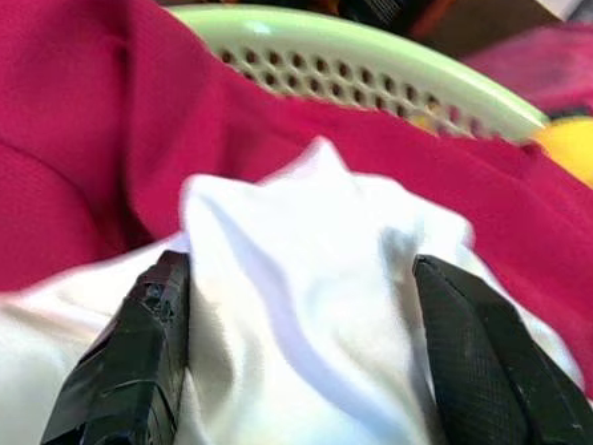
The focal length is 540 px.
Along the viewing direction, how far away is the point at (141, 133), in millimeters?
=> 132 millimeters
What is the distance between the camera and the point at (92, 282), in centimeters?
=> 10.4 centimeters
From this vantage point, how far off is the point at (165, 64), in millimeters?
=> 135 millimeters
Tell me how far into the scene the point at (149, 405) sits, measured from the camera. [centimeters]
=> 6.8 centimeters
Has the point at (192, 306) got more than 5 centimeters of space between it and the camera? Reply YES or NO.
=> YES
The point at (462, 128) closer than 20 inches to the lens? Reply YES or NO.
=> YES
